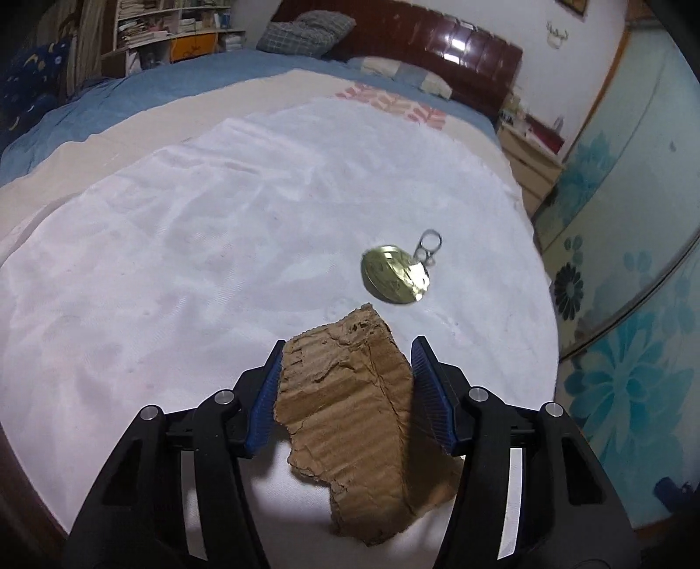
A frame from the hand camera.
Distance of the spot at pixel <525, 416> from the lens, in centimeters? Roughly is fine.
About 6 centimeters from the camera.
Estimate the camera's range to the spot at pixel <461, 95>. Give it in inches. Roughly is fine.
Around 47 inches.
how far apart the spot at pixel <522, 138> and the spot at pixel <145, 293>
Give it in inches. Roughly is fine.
It's about 65 inches.
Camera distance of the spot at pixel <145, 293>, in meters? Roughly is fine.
It's roughly 0.13 meters from the lens.
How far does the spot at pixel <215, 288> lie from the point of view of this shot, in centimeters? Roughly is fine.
About 16 centimeters.
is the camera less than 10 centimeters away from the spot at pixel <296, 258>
No
